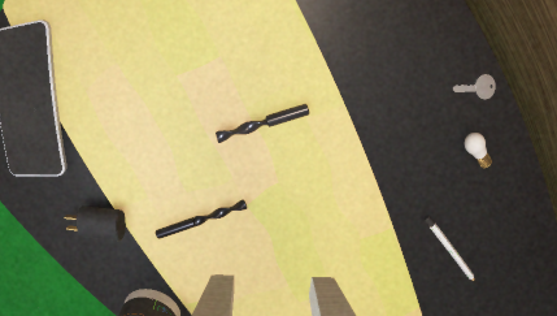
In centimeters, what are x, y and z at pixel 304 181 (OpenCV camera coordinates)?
(2.4, 2.2, 34.3)

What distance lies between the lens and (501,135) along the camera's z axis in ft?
1.123

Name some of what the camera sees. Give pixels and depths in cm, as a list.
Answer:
- bulb [478,148]: 32.2 cm
- charger [99,223]: 31.8 cm
- phone [27,99]: 29.3 cm
- key [478,86]: 32.1 cm
- pencil [448,246]: 37.2 cm

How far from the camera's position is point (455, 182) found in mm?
356

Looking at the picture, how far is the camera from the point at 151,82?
1.005ft

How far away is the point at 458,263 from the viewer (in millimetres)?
382

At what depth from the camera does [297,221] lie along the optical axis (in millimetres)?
357

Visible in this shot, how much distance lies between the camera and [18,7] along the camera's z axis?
0.271 meters

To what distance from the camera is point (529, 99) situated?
592mm

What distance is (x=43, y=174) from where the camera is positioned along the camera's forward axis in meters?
0.318
